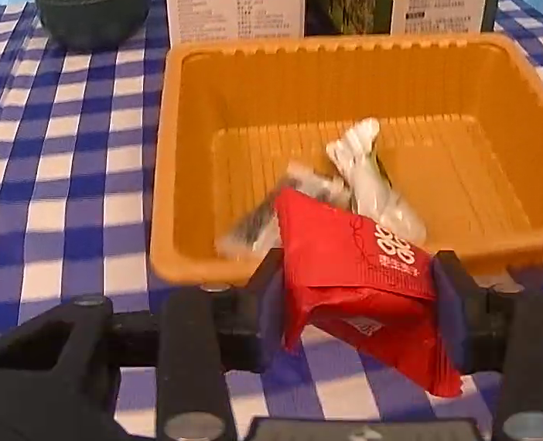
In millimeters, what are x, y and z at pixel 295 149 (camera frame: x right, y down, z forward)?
(18, -53, 430)

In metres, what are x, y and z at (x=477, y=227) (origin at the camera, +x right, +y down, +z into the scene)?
(0.139, 0.007, 0.375)

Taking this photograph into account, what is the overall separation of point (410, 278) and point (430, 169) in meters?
0.294

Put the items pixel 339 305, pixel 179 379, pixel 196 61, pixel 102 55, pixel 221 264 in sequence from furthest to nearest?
1. pixel 102 55
2. pixel 196 61
3. pixel 221 264
4. pixel 339 305
5. pixel 179 379

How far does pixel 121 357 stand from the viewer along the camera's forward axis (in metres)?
0.099

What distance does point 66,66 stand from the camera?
531mm

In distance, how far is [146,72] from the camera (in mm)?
524

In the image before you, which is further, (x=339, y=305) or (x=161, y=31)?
(x=161, y=31)

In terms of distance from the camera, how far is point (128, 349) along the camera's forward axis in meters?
0.099

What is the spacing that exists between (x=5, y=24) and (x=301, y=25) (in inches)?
14.07

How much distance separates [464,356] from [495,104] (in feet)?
1.228

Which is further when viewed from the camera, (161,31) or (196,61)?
(161,31)

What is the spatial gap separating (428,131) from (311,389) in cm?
23.9

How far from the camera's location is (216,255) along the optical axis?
353mm

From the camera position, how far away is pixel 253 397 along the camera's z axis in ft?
0.976

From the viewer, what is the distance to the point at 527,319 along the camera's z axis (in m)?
0.089

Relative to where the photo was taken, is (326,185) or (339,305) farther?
(326,185)

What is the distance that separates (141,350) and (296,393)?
21.4 cm

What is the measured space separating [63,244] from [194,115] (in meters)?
0.130

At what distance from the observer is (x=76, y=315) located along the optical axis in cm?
9.5

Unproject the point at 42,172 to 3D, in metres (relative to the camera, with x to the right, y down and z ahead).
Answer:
(-0.177, -0.031, 0.420)

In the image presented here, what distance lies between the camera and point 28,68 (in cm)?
53.0

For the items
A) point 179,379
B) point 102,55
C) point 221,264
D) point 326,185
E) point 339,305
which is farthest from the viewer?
point 102,55
